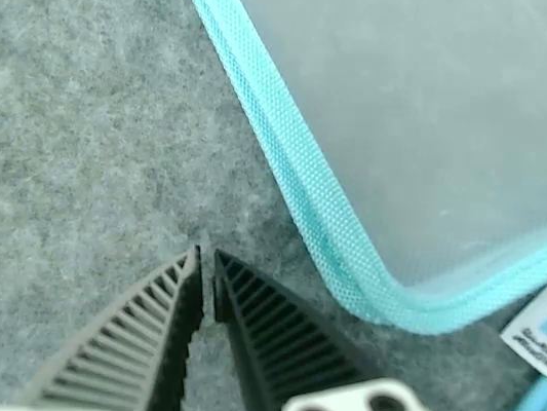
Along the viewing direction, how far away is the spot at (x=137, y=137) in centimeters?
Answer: The depth is 16 cm.
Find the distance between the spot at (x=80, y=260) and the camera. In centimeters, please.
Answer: The camera is 14 cm from the spot at (x=80, y=260).
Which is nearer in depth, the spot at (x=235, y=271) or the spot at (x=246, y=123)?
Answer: The spot at (x=235, y=271) is the nearer one.
